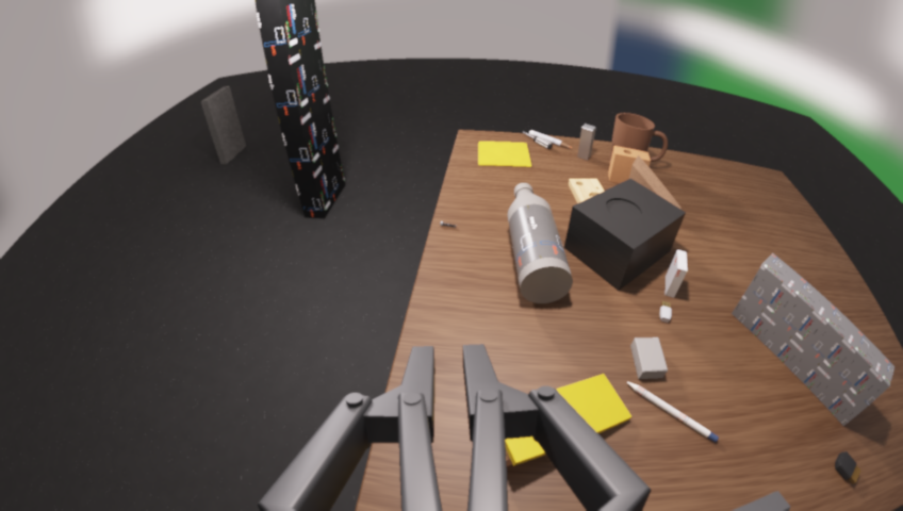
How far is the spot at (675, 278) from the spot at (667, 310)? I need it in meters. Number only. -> 0.04
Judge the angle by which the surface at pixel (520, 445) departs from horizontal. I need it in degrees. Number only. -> 12
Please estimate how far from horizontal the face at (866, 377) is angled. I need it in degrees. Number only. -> 90
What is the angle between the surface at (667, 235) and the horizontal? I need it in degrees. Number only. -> 90
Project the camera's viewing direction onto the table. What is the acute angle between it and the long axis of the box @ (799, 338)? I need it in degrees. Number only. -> 28
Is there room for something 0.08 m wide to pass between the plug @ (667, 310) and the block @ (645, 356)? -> No.
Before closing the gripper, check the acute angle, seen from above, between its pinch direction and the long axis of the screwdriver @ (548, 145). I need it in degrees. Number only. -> 58
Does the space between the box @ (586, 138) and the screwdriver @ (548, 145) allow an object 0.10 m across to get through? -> No.
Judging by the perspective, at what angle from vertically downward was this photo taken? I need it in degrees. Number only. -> 48
